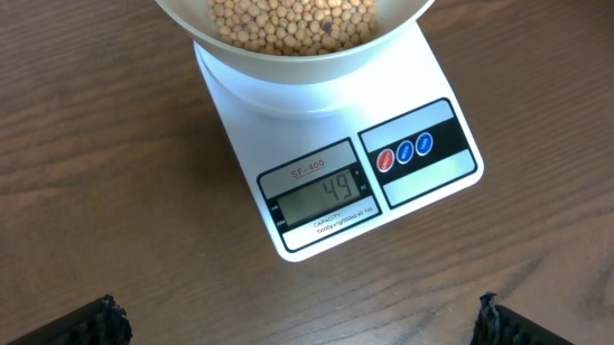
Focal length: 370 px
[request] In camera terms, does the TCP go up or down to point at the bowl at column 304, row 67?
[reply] Up
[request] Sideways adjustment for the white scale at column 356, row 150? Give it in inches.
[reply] Right: 1.4 inches
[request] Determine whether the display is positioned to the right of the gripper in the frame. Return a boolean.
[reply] True
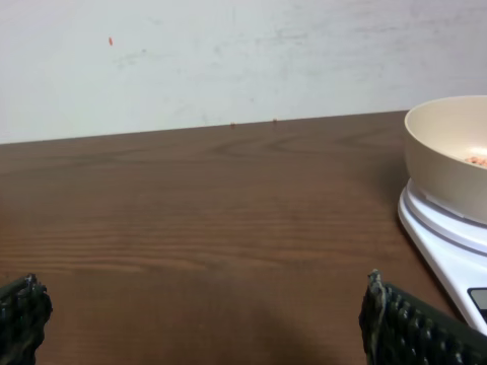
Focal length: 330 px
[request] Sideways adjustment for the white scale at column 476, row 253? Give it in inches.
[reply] Right: 8.8 inches
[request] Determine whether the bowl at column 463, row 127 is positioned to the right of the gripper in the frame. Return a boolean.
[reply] True
